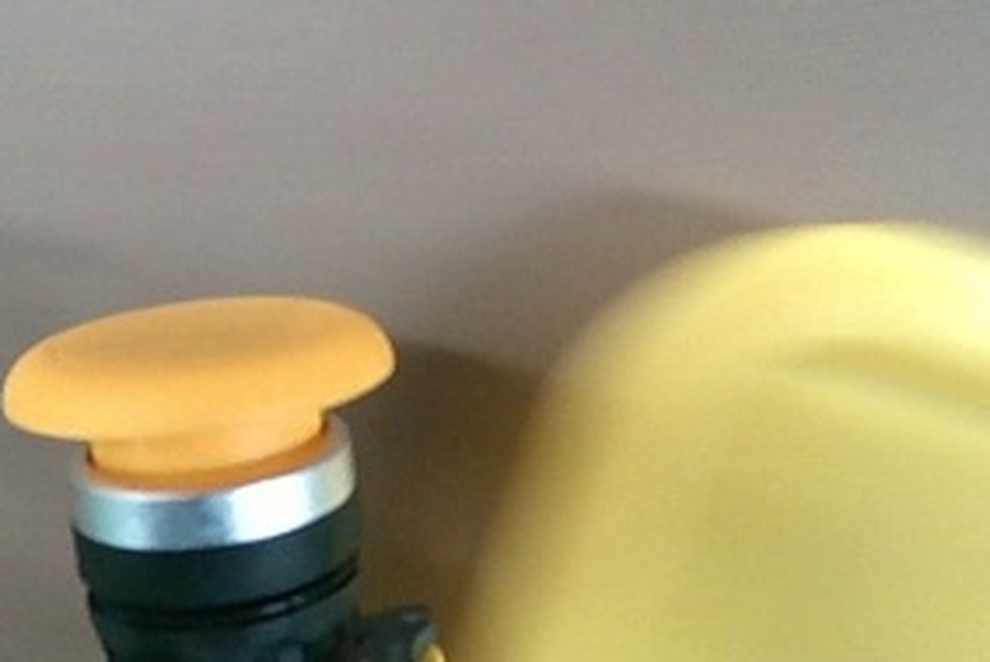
the yellow-orange cap located at (201, 394) tip-to-tip length: 3.8 cm
distant one of the yellow tray located at (963, 593), the yellow-orange cap located at (201, 394): the yellow tray
